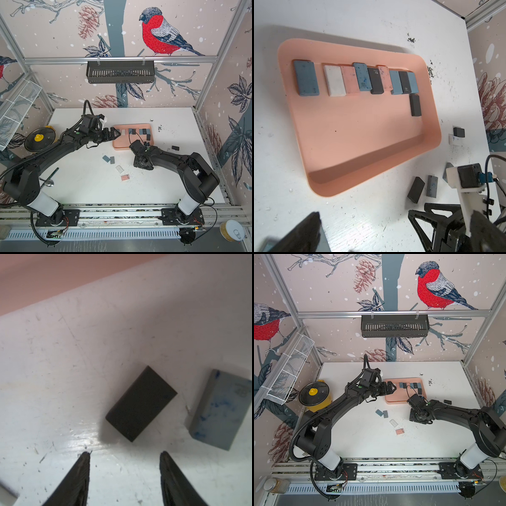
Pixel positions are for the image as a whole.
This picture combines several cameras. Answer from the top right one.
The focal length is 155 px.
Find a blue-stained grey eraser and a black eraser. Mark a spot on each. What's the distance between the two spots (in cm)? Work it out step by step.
Blue-stained grey eraser: at (432, 189), depth ≈ 35.6 cm
Black eraser: at (416, 189), depth ≈ 32.8 cm
Offset across the image ≈ 4.2 cm
Depth offset = 35.6 - 32.8 = 2.8 cm
Distance = √(offset across the image² + depth offset²) = √(4.2² + 2.8²) = 5.0 cm
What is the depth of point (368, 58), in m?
0.27
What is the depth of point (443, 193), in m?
0.39
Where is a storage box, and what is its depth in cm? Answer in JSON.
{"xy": [356, 132], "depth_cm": 26.1}
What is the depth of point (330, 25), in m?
0.26
